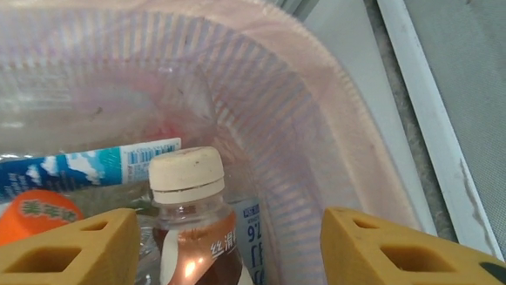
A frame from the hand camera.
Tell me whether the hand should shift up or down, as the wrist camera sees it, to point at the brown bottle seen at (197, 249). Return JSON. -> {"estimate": "down"}
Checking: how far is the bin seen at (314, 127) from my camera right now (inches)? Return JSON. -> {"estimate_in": 5.9}
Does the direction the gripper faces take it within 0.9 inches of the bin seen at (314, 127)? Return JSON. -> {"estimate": false}
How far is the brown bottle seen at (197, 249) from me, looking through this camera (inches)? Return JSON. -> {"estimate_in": 5.4}
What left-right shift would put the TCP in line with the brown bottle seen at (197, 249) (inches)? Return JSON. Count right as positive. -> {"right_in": -0.5}
